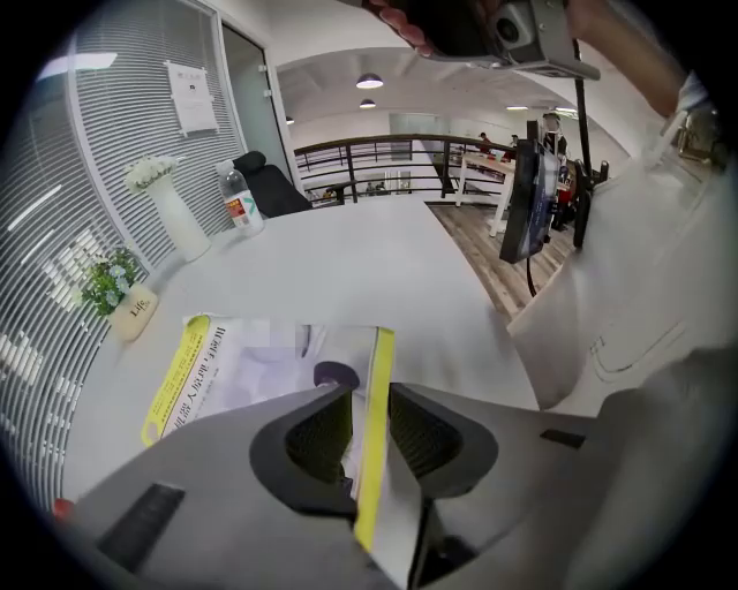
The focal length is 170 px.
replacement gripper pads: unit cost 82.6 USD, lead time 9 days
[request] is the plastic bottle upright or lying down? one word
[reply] Upright
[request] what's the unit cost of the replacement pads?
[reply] 82.6 USD
[request] What's the range from the camera to point (489, 415)?
[reply] 5.5cm
[request] Range to point (408, 398)?
[reply] 8.3cm
[request] Which is nearer to us in this shot, the spot seen at (248, 368) or point (270, 265)?
[reply] The spot seen at (248, 368)
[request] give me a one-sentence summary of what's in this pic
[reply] A gripper holds the edge of a white and yellow printed packet over a white table with flowers and a bottle on it, in an office overlooking a railed-off area.
[request] What is the distance between the camera and point (418, 352)?
[reply] 15.6cm
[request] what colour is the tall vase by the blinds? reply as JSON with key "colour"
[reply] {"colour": "white"}
